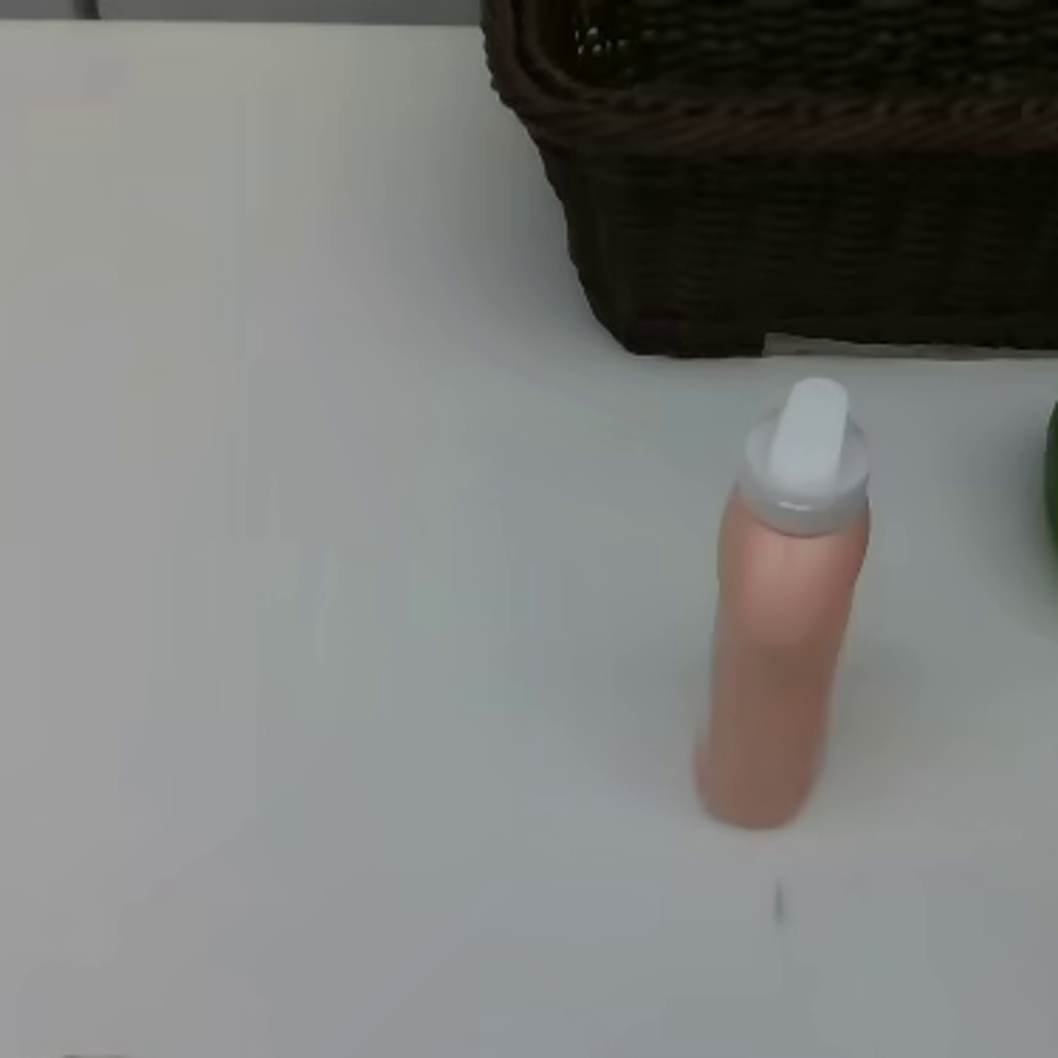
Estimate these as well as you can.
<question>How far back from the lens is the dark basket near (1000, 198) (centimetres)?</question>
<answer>48.0 cm</answer>
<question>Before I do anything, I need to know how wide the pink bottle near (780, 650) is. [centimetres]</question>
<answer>2.9 cm</answer>
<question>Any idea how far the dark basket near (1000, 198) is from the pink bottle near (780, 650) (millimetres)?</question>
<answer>180 mm</answer>
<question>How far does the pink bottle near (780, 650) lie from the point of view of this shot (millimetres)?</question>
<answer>374 mm</answer>
